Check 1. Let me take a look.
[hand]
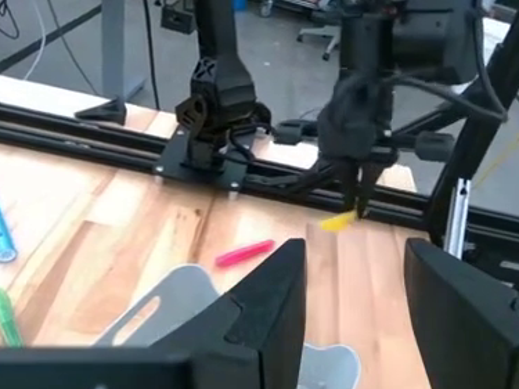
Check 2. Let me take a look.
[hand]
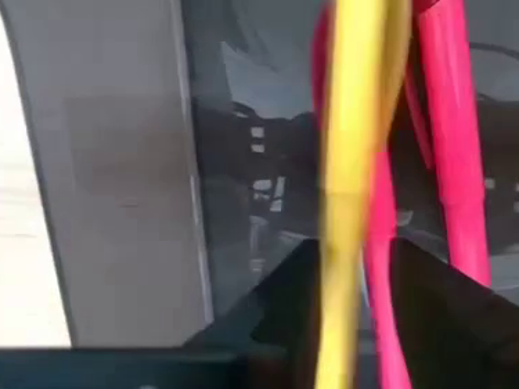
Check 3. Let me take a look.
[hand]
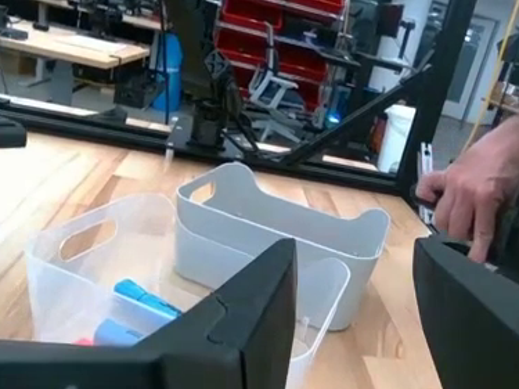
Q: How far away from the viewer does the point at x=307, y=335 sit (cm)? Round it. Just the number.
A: 38
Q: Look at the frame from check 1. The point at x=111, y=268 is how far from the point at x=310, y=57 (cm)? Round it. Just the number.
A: 334
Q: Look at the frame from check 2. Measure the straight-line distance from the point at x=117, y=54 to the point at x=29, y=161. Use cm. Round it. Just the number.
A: 5
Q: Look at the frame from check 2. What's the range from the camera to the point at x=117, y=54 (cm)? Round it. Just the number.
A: 13
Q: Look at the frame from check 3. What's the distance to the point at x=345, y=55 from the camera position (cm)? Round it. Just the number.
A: 354
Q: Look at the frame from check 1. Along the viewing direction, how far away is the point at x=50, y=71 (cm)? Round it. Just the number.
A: 253
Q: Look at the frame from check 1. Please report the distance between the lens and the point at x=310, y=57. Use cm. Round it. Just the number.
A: 359
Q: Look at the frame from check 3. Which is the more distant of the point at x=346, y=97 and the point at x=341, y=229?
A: point at x=346, y=97
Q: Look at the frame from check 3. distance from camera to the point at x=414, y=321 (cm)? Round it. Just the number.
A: 43
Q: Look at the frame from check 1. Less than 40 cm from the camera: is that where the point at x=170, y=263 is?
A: nope
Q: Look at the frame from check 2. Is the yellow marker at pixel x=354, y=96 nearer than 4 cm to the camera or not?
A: nope
